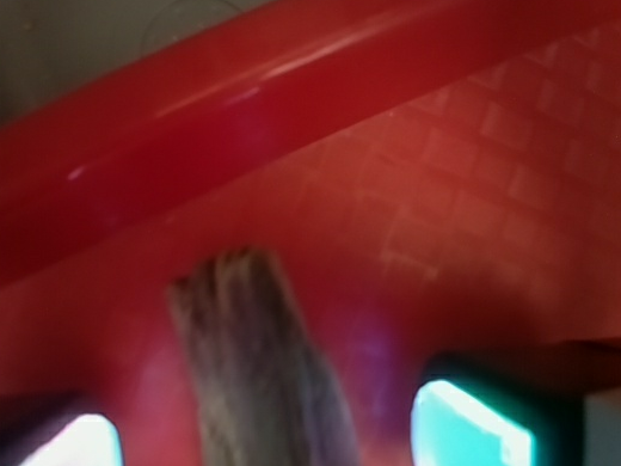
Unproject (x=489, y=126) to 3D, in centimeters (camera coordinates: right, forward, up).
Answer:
(3.1, 7.1, 1.9)

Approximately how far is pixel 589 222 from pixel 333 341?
0.051 meters

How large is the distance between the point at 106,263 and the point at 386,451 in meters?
0.058

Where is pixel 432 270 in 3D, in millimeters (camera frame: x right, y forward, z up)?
(21, 70, -6)

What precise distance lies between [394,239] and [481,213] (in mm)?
16

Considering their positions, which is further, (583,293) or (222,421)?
(583,293)

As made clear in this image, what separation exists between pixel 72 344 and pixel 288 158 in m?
0.049

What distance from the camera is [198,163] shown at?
0.060 meters

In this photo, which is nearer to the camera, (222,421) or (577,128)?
(222,421)

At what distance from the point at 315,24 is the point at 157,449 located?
72mm

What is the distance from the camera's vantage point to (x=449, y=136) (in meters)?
0.070

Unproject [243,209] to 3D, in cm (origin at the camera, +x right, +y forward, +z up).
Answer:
(-1.1, 6.6, 0.4)

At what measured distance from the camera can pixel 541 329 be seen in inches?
2.83

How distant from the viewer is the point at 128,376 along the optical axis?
0.062 m

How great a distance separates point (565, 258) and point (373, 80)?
0.047 meters

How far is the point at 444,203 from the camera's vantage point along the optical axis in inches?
2.76

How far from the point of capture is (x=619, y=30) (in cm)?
7.5

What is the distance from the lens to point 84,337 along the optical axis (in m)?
0.062

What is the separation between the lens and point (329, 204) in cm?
6.8

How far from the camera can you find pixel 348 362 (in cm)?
6.7
